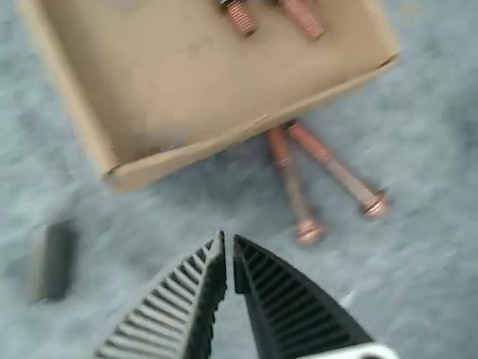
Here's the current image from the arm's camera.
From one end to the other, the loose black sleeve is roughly 3.5 cm.
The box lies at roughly 19.8 cm from the camera.
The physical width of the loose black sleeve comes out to 1.9 cm.
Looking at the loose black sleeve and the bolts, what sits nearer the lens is the loose black sleeve.
